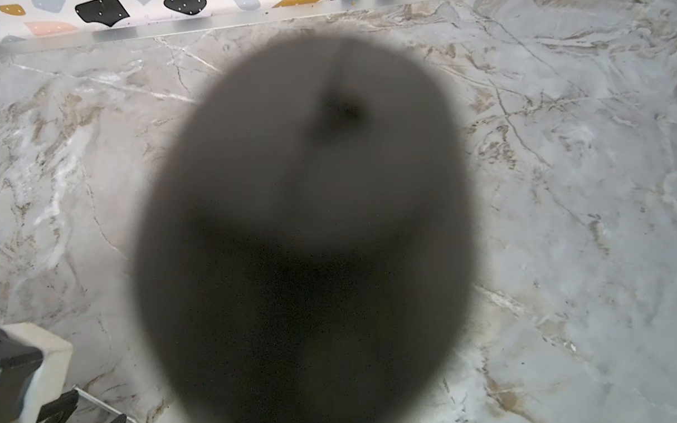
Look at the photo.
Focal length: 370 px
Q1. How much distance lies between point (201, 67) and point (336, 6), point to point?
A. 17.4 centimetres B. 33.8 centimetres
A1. A

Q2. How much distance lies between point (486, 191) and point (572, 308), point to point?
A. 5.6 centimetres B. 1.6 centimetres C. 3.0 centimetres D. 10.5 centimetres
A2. D

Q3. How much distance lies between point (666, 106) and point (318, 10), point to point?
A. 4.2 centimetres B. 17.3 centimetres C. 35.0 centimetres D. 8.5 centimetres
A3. C

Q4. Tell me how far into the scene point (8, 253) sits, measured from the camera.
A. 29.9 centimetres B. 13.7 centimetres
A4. A

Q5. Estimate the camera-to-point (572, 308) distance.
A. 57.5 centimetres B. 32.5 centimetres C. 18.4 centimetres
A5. B

